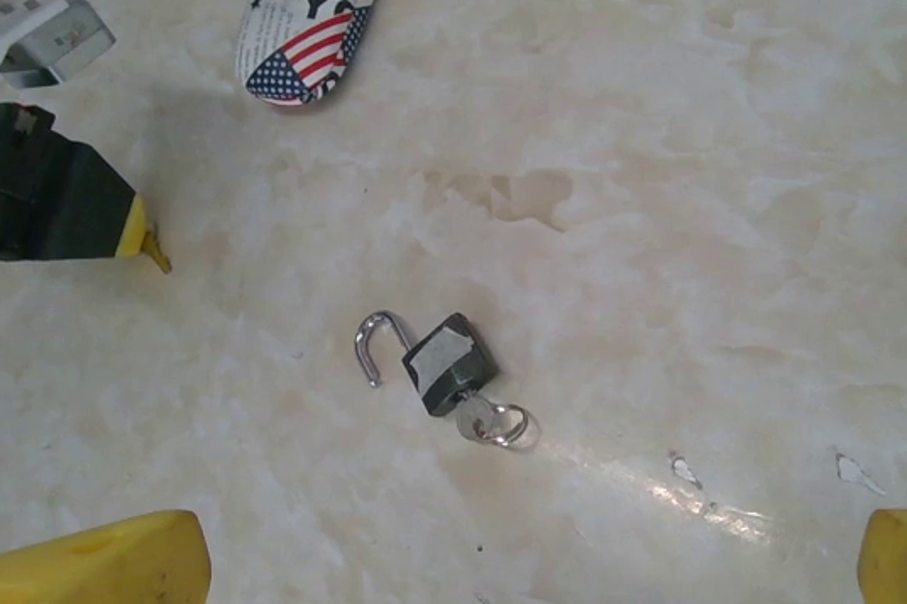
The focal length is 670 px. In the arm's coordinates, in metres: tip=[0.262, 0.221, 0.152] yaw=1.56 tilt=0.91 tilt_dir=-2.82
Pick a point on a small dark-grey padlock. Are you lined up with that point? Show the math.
Small dark-grey padlock: at (449, 362)
Spot straight below the gripper: (700, 557)
Error right in the picture ≈ -0.086 m
Error up in the picture ≈ 0.071 m
Picture right, in the arm's axes = (cos(yaw), sin(yaw)) = (cos(1.56), sin(1.56)) = (0.011, 1.000)
Picture up, in the arm's axes = (-sin(yaw), cos(yaw)) = (-1.000, 0.011)
Move = error right × picture right + error up × picture up = -0.086 × (0.011, 1.000) + 0.071 × (-1.000, 0.011) = (-0.072, -0.085) m
New position = tip + move = (0.262, 0.221) + (-0.072, -0.085) = (0.190, 0.136) m
Distance to move = √((-0.072)² + (-0.085)²) = 0.111 m
Lined up (within 0.02 m)? 0.111 ≥ 0.02, so no
